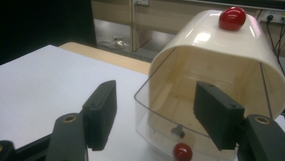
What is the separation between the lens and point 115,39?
6.900 ft

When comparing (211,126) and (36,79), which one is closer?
(211,126)

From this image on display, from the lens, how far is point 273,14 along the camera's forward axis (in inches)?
43.42

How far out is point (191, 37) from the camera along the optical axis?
5.85 inches

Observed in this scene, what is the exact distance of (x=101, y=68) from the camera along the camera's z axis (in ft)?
1.571

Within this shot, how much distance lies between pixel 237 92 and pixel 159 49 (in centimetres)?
181.6

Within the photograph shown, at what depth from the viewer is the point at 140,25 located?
169.1 centimetres

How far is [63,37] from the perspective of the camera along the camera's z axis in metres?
1.117

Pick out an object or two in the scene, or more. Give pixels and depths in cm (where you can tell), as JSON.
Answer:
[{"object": "red knob", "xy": [182, 151], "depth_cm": 12.3}, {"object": "box", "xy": [215, 67], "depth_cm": 27.3}, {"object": "clear curved lid", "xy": [161, 113]}]

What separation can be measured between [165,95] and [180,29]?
1.441 metres

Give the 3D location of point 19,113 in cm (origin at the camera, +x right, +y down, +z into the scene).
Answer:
(-28.2, 7.7, 33.3)

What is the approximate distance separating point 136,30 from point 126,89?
4.912 feet

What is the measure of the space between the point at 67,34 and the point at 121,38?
105.6 centimetres

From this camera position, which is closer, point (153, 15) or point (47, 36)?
point (47, 36)

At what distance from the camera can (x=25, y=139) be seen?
28.5 centimetres

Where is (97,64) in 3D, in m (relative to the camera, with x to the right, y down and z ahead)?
(-0.150, -0.053, 0.492)

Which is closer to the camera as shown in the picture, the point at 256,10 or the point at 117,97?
the point at 117,97

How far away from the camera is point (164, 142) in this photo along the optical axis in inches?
6.02
